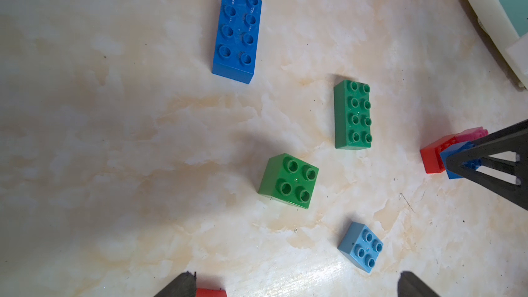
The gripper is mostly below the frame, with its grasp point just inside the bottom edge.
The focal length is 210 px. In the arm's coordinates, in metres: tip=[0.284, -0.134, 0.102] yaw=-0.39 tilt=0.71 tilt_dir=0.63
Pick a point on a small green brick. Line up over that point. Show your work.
Small green brick: at (288, 181)
Going straight down, the gripper lands at: (248, 245)
Gap right in the image ≈ 0.019 m
Gap up in the image ≈ 0.049 m
Image right, in the arm's axes = (cos(yaw), sin(yaw)) = (cos(-0.39), sin(-0.39)) = (0.925, -0.380)
Image up, in the arm's axes = (-sin(yaw), cos(yaw)) = (0.380, 0.925)
Move = gap right * image right + gap up * image up = 0.019 * (0.925, -0.380) + 0.049 * (0.380, 0.925) = (0.036, 0.038) m
New position = tip + move = (0.284, -0.134) + (0.036, 0.038) = (0.320, -0.096) m
Length of the move = sqrt(0.036^2 + 0.038^2) = 0.052 m
Already lined up (within 0.02 m)? 0.052 >= 0.02, so no
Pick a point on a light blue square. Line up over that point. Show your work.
Light blue square: at (361, 246)
Going straight down, the gripper lands at: (248, 245)
Gap right in the image ≈ 0.103 m
Gap up in the image ≈ -0.006 m
Image right, in the arm's axes = (cos(yaw), sin(yaw)) = (cos(-0.39), sin(-0.39)) = (0.925, -0.380)
Image up, in the arm's axes = (-sin(yaw), cos(yaw)) = (0.380, 0.925)
Move = gap right * image right + gap up * image up = 0.103 * (0.925, -0.380) + (-0.006) * (0.380, 0.925) = (0.093, -0.045) m
New position = tip + move = (0.284, -0.134) + (0.093, -0.045) = (0.377, -0.179) m
Length of the move = sqrt(0.093^2 + (-0.045)^2) = 0.103 m
Already lined up (within 0.02 m)? 0.103 >= 0.02, so no
